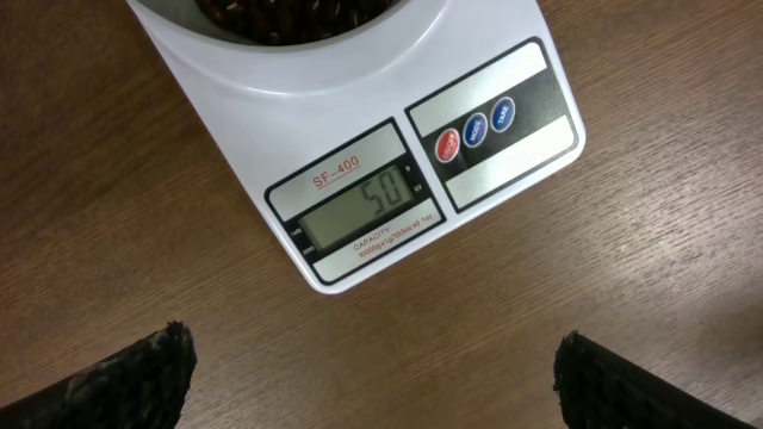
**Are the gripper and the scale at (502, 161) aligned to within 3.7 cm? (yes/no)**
no

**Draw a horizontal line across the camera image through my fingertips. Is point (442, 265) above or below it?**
above

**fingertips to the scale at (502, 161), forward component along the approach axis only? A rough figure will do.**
~4 in

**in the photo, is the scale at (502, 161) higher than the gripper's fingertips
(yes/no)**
yes

